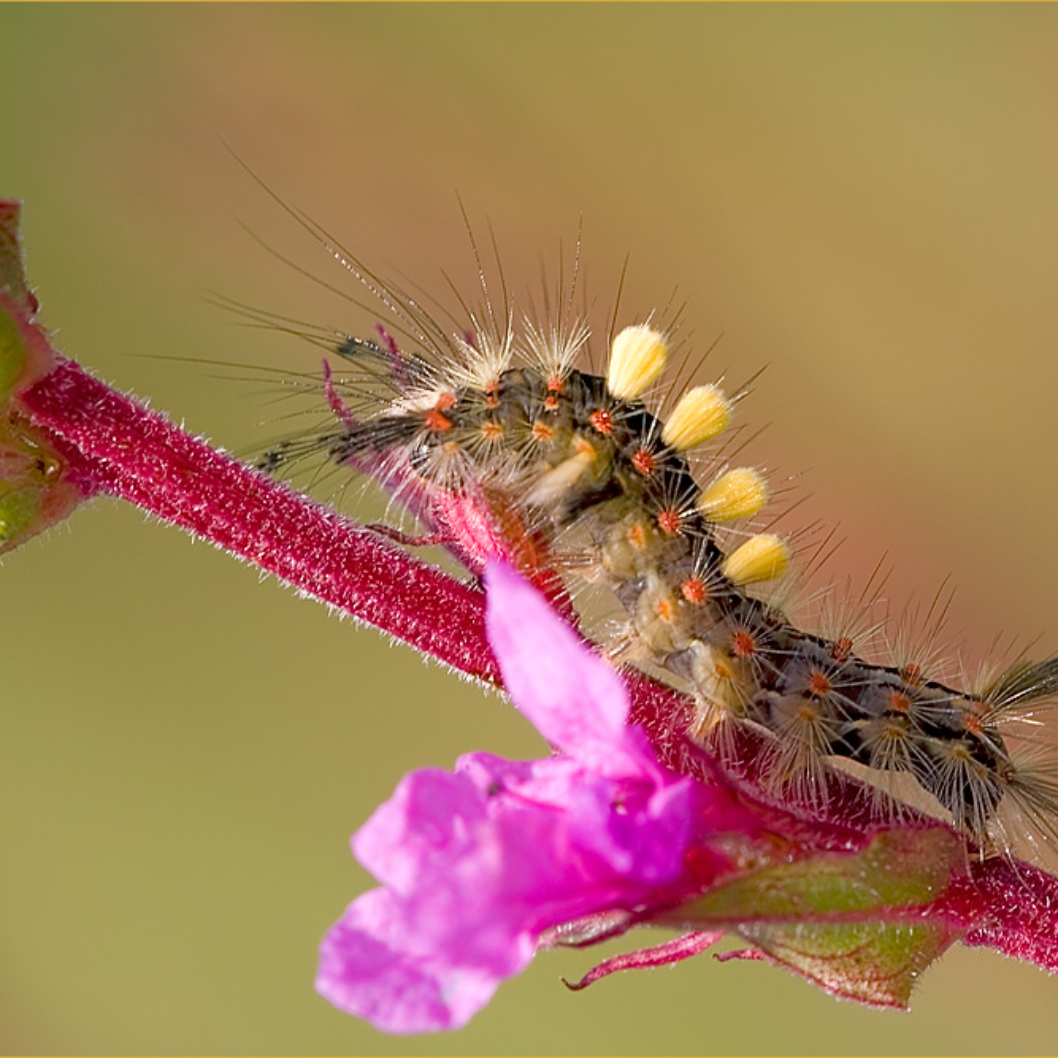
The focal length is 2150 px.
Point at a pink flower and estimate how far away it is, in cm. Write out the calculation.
Location: (509, 836)
Edges: (373, 1023), (621, 684)
Size in the image = √((621 - 373)² + (1023 - 684)²) = 420 px
Real size ≈ 1.3 cm
Depth = focal length × real size / size in the image = 2150 × 1.3 / 420 = 6.7 cm
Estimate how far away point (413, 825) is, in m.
0.06
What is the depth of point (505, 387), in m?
0.09
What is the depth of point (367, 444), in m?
0.09
